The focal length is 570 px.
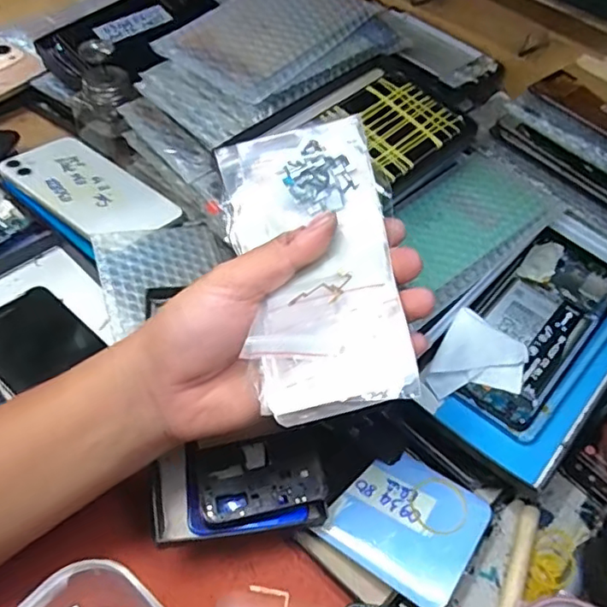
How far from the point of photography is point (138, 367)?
0.280m

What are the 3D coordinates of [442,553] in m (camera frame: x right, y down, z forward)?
(0.080, 0.145, 0.327)

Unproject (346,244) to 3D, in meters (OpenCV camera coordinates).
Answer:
(0.022, -0.030, 0.290)

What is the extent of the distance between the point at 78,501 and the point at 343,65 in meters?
0.340

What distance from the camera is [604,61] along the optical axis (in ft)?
1.410

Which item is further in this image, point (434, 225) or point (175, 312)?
point (434, 225)

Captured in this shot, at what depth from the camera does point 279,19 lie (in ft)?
1.413

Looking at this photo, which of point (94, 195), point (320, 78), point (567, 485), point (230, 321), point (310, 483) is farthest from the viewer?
point (94, 195)

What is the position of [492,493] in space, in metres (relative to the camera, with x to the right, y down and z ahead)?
(0.124, 0.124, 0.369)

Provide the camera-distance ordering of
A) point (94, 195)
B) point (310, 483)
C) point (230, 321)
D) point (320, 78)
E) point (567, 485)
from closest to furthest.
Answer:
1. point (230, 321)
2. point (310, 483)
3. point (567, 485)
4. point (320, 78)
5. point (94, 195)

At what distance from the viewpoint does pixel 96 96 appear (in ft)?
1.554

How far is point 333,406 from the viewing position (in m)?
0.278

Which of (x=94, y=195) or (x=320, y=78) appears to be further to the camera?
(x=94, y=195)

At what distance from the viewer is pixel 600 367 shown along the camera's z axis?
0.384 m

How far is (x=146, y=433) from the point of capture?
0.946ft

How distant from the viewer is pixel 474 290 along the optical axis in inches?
14.87

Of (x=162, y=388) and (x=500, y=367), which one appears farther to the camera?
(x=500, y=367)

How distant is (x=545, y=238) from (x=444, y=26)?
0.723 feet

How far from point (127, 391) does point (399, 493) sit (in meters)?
0.176

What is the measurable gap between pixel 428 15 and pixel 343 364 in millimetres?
381

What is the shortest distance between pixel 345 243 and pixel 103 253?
0.696 feet

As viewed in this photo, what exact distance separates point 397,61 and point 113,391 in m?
0.334

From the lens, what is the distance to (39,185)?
1.537 feet
